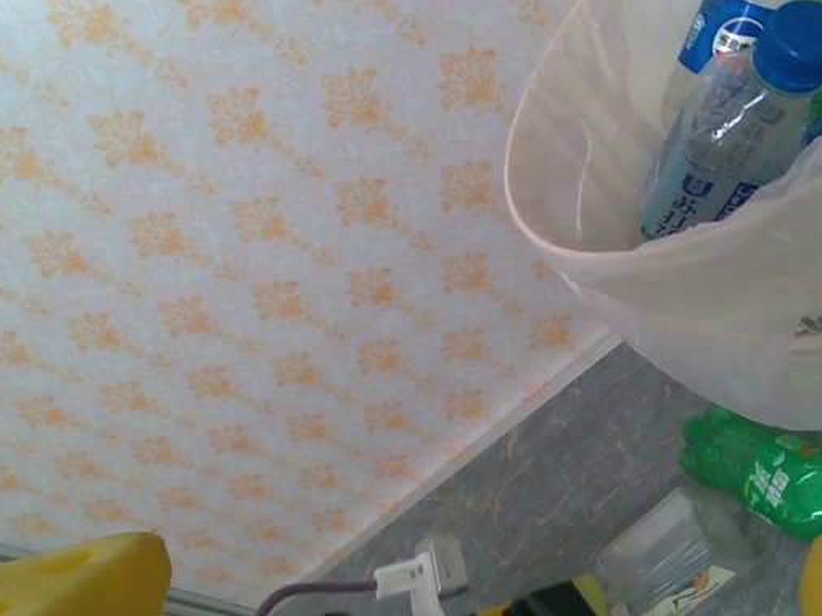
Suppose the picture is rotated 180 degrees. Which side of the gripper would the green bottle @ (798, 484) then be on, right or left?
Left
With y measured upward from the image's bottom edge, is the y of the green bottle @ (798, 484) less than the y of the blue-capped bottle @ (734, 140)?
Yes
Gripper's trailing side when heading for the green bottle @ (798, 484), camera view: right or left?
Left
Which of the green bottle @ (798, 484) or the blue-capped bottle @ (734, 140) survives longer if the picture is cropped upward from its bottom?
The blue-capped bottle
Suppose someone nudged the blue-capped bottle @ (734, 140) farther from the gripper. In the camera's view, would it shift left or right?
Right
